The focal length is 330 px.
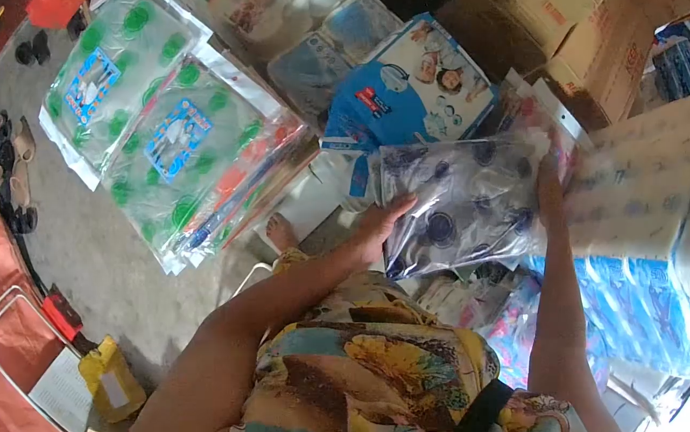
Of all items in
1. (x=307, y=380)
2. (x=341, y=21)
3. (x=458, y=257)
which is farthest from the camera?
(x=341, y=21)

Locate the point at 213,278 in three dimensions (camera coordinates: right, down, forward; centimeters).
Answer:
(-52.1, 26.2, 124.1)

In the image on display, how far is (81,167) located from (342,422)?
56.8 cm

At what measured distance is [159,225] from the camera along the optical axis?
1.495 feet

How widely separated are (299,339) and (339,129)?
1.271ft

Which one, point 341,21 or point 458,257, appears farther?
point 341,21

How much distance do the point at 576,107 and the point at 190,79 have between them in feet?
2.99

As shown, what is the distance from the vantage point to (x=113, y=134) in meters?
0.43

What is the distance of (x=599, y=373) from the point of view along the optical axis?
1.816 feet

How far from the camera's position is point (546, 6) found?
49.2 centimetres

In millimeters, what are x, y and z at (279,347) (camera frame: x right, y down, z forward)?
(-56, 115, 268)

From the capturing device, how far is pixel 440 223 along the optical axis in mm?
509

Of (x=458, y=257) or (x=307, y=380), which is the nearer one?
(x=307, y=380)

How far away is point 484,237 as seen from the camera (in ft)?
1.71

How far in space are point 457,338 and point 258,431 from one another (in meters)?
0.19

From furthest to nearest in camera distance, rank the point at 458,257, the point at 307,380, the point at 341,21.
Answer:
the point at 341,21 > the point at 458,257 > the point at 307,380

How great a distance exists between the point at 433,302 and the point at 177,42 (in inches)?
44.27

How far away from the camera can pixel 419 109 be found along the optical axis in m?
0.53

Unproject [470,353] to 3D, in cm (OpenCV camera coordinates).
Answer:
(10.8, 12.2, 25.5)

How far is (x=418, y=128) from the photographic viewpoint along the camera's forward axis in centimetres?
53.4

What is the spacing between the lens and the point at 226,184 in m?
0.47

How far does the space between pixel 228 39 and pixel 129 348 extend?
1.41 metres
